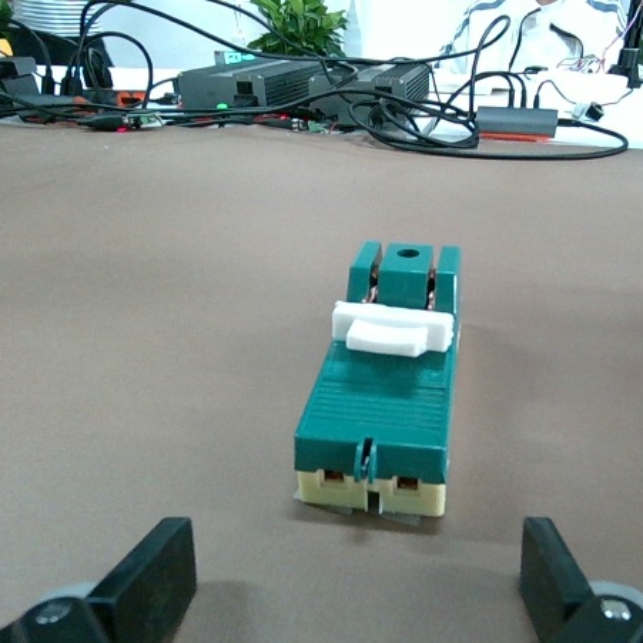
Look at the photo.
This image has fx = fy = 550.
How wide does the hand have to open to take the switch (meters)?
0.044 meters

Estimate the camera's range to the switch. (Unit: meters)
0.173 meters

